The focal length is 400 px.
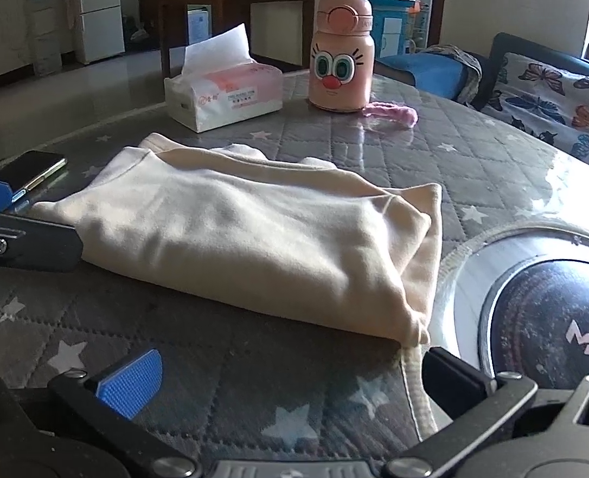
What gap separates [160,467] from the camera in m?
0.054

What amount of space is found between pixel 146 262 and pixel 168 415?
0.098 m

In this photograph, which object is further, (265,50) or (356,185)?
(265,50)

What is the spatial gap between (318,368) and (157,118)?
0.397 m

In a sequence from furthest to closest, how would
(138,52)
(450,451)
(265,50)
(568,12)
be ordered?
(138,52), (265,50), (568,12), (450,451)

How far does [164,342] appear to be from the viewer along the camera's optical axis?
21.0 centimetres

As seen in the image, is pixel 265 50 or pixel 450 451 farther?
pixel 265 50

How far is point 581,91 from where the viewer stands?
1258 mm

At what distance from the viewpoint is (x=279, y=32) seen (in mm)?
2757

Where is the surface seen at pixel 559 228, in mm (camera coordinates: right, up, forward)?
(246, 12, 315)

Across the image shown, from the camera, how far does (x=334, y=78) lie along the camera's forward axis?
1.524ft

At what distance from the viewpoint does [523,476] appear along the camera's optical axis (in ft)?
0.157

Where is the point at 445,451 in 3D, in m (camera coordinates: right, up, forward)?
(0.027, -0.037, 0.060)

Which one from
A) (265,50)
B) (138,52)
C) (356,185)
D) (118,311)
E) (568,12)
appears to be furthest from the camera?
(138,52)

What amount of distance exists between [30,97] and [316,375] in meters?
4.100

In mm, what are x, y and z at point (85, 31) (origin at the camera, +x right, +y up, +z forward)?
(-2217, 2240, 3472)

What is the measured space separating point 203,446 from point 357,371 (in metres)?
0.086

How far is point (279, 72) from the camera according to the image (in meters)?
0.459

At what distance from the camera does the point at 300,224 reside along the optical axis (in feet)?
0.867

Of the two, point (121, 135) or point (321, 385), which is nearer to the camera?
point (321, 385)

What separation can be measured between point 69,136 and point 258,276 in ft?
1.248

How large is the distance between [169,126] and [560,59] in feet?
5.718

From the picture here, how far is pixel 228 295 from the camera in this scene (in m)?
0.225
